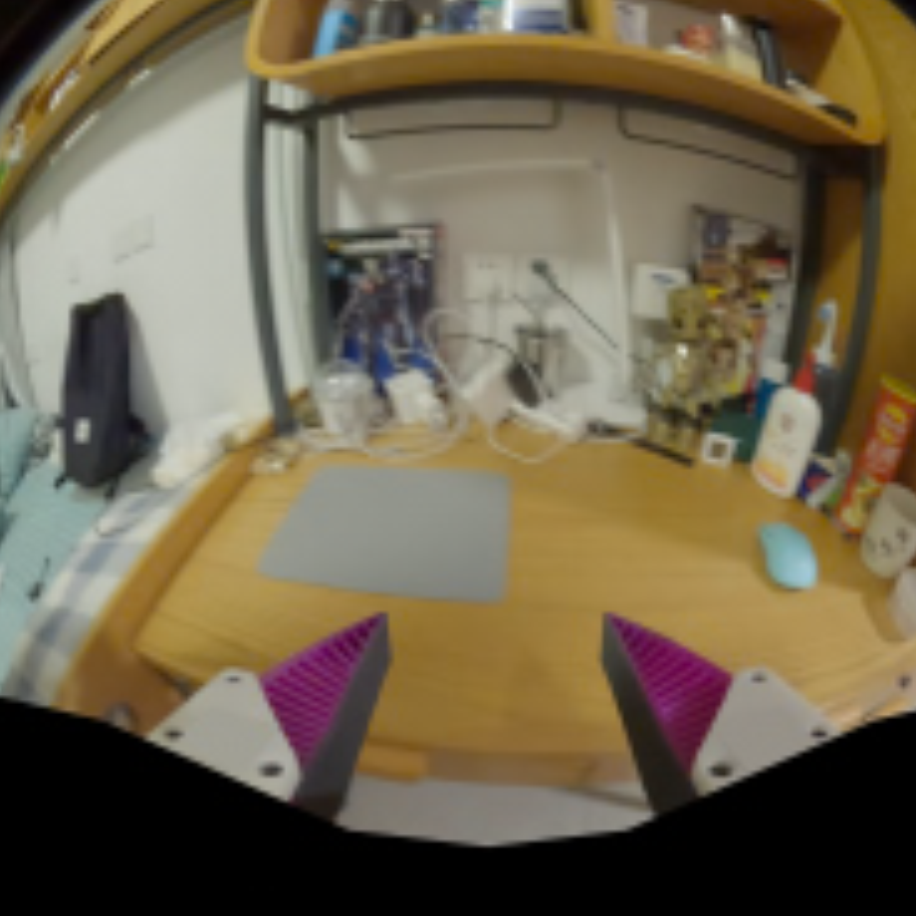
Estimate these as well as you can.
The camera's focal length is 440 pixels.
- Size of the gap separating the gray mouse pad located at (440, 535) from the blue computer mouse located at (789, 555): 28 cm
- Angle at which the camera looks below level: 32 deg
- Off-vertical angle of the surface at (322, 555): 89 deg
